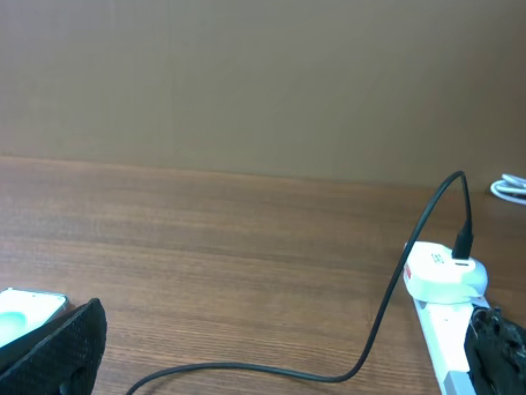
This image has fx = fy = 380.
To grasp the small rectangular smartphone, the jaws have to slide left.
The forward offset of the small rectangular smartphone from the gripper's fingertips along the gripper's pointing direction is 0.180 m.
